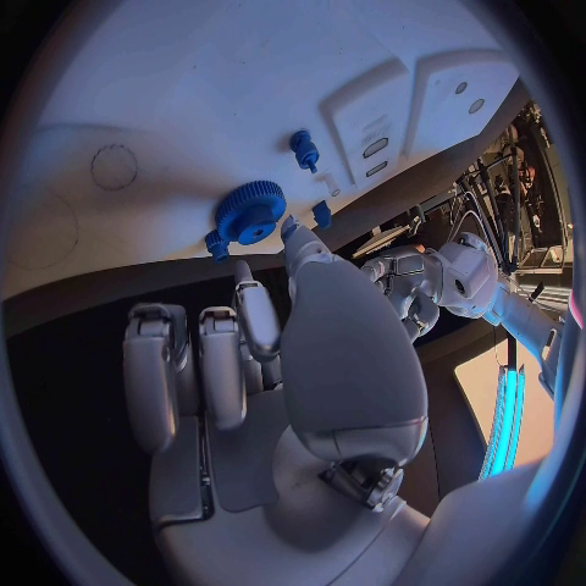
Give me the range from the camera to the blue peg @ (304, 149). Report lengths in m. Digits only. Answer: 0.08
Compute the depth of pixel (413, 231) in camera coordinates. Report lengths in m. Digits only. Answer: 1.15
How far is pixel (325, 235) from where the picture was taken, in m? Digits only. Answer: 0.34
